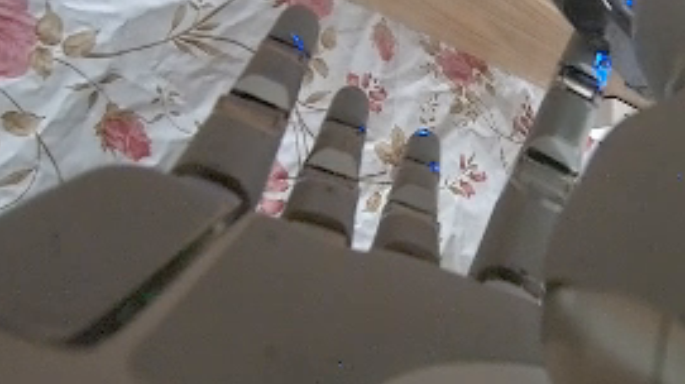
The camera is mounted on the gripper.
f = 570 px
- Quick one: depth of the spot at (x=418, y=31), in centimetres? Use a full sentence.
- From the lens, the spot at (x=418, y=31) is about 67.2 cm away.
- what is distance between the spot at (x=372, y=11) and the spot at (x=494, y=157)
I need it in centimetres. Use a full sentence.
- The spot at (x=494, y=157) lies at a distance from the spot at (x=372, y=11) of about 22.2 cm.
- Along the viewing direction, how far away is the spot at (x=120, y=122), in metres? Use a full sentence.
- Relative to the camera, the spot at (x=120, y=122) sits at a depth of 0.514 m.
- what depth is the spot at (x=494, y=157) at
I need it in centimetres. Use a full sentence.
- The spot at (x=494, y=157) appears at a camera distance of 68.5 cm.
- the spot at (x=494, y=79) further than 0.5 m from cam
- Yes
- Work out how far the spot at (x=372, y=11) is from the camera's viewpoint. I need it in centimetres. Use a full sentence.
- The spot at (x=372, y=11) is at a depth of 63.8 cm.
